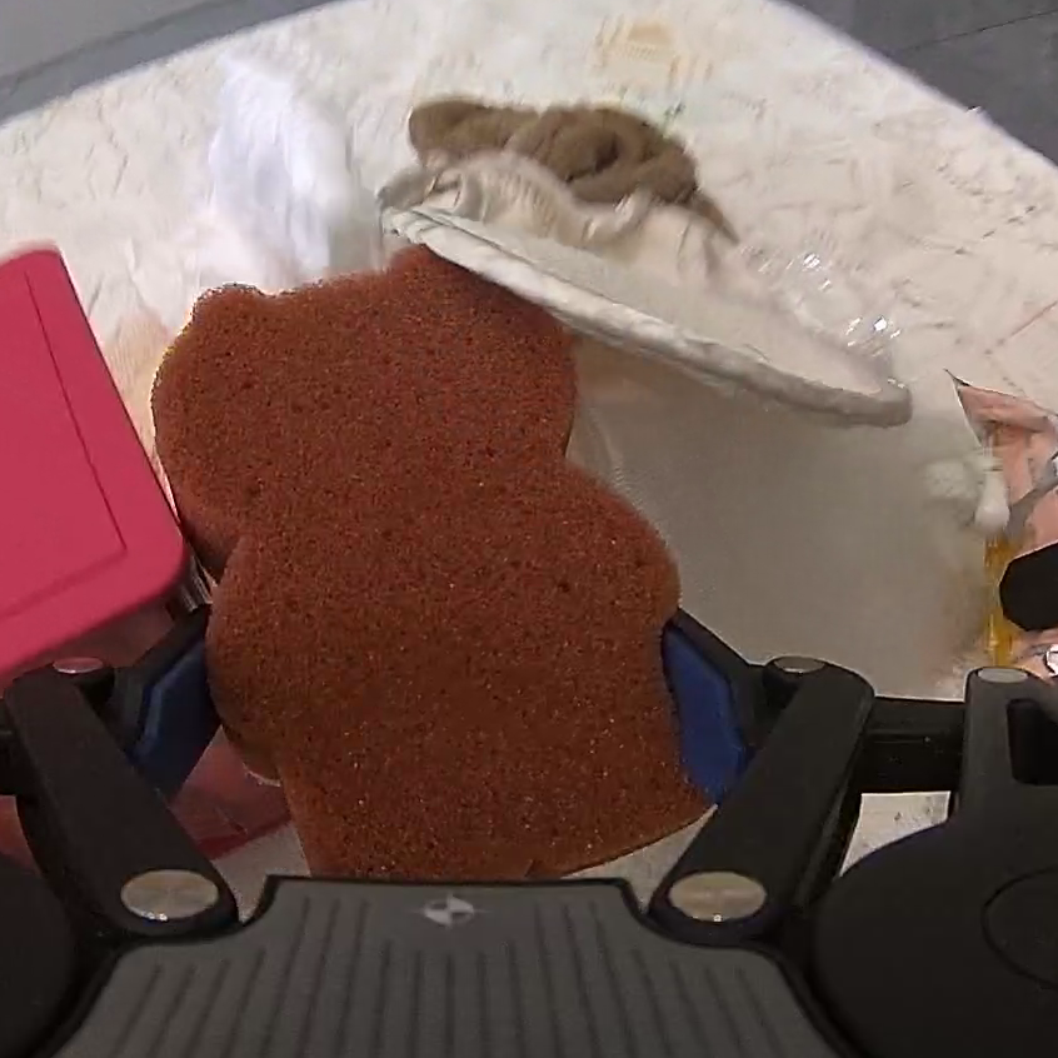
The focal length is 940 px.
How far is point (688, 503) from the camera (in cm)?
28.7
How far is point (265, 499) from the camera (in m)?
0.130
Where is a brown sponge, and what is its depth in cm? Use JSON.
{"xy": [439, 613], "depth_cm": 12.3}
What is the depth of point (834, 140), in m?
0.421
